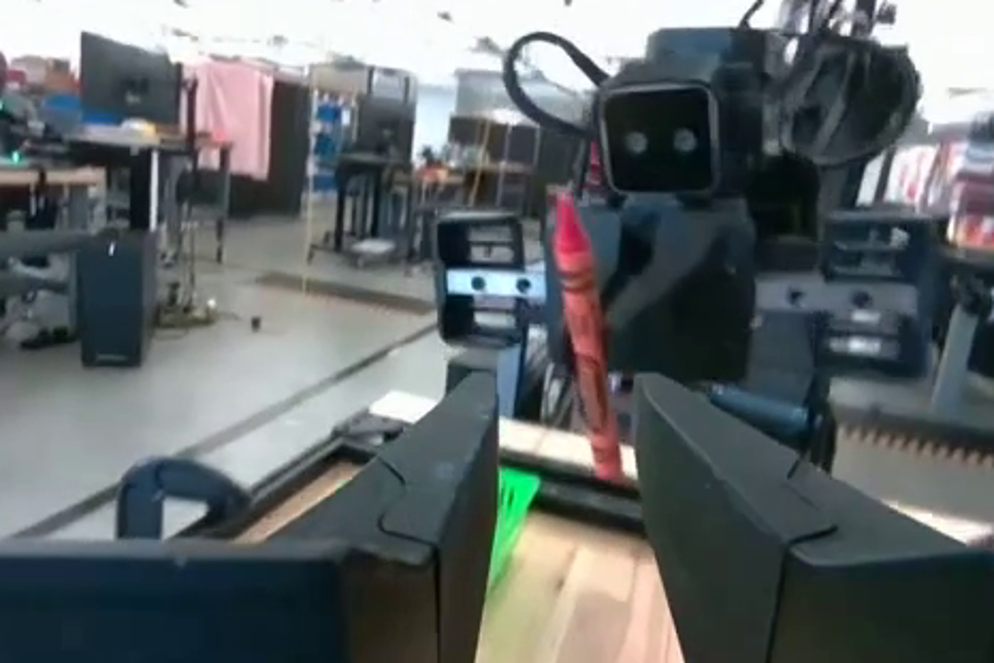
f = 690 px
Toward the green basket near column 517, row 484, the orange-red crayon near column 583, row 314 must move in the image in this vertical direction: down.
the green basket near column 517, row 484 is the destination; in depth from the camera, the orange-red crayon near column 583, row 314 goes farther
